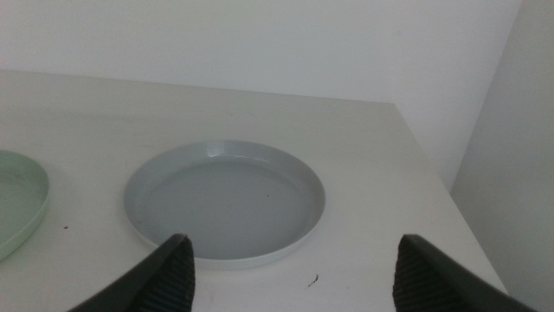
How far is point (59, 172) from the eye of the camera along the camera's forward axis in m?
0.41

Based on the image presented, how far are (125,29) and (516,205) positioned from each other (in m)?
0.63

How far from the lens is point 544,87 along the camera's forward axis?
1.703ft

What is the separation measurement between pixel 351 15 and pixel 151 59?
1.034 ft

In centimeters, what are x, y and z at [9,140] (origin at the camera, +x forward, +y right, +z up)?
(45.4, -30.9, 1.7)

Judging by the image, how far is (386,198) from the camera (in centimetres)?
42.2

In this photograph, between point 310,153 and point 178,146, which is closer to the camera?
point 178,146

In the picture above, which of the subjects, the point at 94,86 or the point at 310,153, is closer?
the point at 310,153

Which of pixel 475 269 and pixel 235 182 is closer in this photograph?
pixel 475 269

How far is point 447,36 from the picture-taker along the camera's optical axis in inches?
23.56

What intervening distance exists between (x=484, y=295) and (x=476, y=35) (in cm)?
61.4

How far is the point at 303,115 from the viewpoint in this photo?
1.928 ft

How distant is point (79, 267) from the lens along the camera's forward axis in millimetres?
309

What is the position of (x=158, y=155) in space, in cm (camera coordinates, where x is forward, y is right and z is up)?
(42.4, -12.8, 0.0)

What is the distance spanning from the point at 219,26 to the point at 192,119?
15.4 centimetres

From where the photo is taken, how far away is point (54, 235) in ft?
1.10

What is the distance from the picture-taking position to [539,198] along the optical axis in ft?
1.69

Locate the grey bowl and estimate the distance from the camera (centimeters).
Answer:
[224,199], 39.4 centimeters
